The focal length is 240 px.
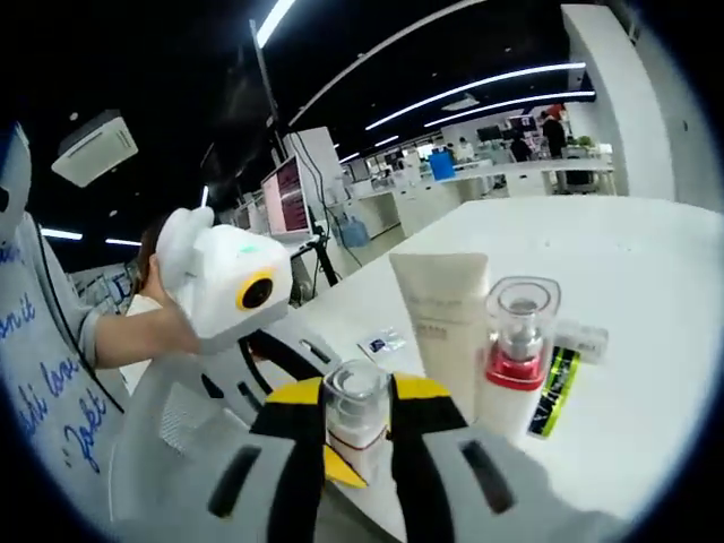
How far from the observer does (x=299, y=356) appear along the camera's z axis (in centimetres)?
15.3

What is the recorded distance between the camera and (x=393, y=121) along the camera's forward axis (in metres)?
4.594

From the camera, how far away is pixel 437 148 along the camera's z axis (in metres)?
4.641

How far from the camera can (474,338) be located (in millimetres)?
117

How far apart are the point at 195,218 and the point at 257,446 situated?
12.1 cm

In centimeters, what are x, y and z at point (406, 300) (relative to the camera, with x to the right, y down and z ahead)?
(2.8, 1.8, 14.2)

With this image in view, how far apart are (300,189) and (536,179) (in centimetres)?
210.4

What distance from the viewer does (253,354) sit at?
15.6 cm

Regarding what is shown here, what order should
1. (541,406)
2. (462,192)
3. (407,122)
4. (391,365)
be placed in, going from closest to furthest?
1. (541,406)
2. (391,365)
3. (462,192)
4. (407,122)

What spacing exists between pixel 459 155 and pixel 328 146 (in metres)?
2.659

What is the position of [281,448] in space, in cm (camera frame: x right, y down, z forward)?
(-2.2, 4.9, 4.9)

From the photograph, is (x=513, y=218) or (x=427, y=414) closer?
(x=427, y=414)

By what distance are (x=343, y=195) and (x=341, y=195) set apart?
2.30 inches

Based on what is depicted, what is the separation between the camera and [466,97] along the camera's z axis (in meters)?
3.690

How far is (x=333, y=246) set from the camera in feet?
7.118

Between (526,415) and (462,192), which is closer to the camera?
(526,415)

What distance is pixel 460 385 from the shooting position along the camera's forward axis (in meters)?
0.134
